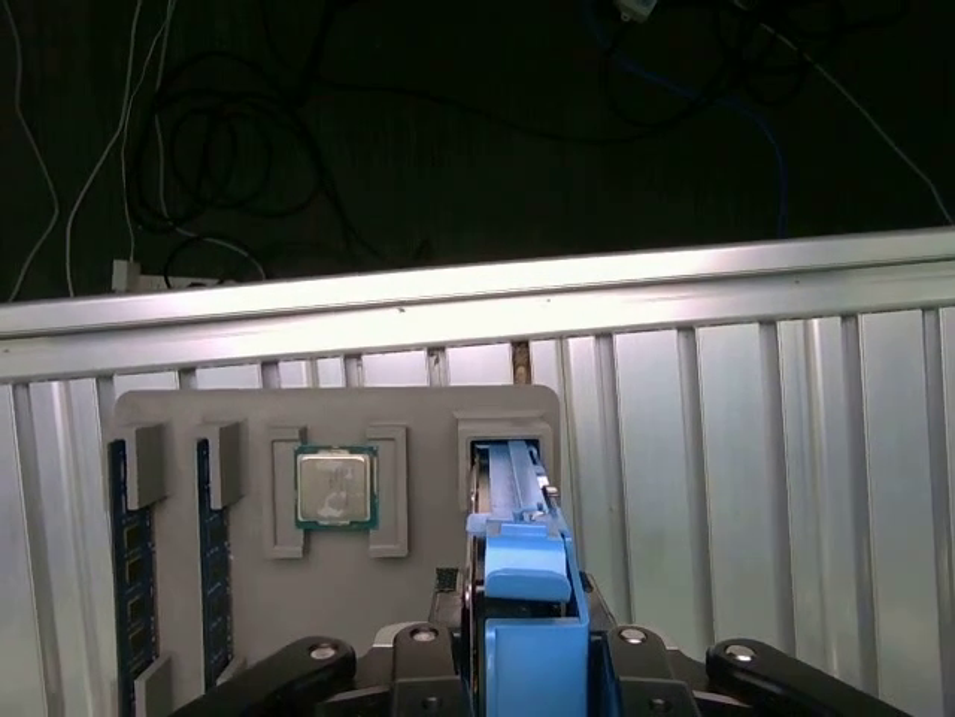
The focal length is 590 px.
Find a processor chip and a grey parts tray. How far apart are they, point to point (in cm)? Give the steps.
Processor chip: at (333, 477), depth ~ 26.3 cm
Grey parts tray: at (339, 583), depth ~ 27.6 cm
Gap across the image ~ 5.2 cm
Depth gap = 27.6 - 26.3 = 1.3 cm
Distance = sqrt(gap across the image**2 + depth gap**2) = sqrt(5.2**2 + 1.3**2) = 5.4 cm
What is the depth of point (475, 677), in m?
0.118
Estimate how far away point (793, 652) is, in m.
0.290
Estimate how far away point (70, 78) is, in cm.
110.7
